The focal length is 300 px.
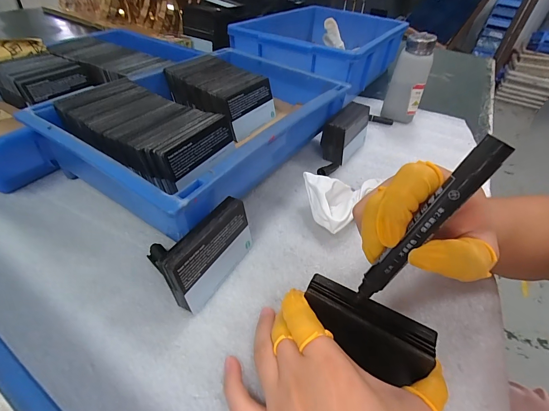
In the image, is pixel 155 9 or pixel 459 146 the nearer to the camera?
pixel 459 146

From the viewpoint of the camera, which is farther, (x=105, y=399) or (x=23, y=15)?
(x=23, y=15)

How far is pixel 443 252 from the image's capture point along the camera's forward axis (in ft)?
0.522

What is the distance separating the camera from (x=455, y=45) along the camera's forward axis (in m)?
1.653

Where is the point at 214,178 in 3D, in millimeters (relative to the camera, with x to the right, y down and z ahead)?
(-46, -21, 232)

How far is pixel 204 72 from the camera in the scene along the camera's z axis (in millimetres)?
380

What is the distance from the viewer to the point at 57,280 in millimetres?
246

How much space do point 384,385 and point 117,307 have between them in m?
0.197

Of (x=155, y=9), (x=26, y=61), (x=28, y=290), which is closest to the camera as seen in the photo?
(x=28, y=290)

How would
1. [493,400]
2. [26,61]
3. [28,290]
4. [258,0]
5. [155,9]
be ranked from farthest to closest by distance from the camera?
1. [155,9]
2. [258,0]
3. [26,61]
4. [28,290]
5. [493,400]

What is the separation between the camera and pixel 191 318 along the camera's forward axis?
235 millimetres

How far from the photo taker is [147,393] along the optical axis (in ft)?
0.643

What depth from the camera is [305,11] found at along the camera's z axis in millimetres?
697

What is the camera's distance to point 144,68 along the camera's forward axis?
439 mm

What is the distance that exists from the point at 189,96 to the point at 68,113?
133 mm

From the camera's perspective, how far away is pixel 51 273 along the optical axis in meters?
0.249

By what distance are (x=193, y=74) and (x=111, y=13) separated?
0.664 m

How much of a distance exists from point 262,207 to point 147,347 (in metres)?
0.172

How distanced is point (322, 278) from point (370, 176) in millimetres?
216

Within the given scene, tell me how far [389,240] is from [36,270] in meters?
0.275

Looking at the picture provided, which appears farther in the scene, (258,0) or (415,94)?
(258,0)

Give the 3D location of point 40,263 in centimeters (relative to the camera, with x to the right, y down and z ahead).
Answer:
(-19.6, 4.9, 25.4)

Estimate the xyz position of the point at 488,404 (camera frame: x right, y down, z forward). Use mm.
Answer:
(147, 137, 207)
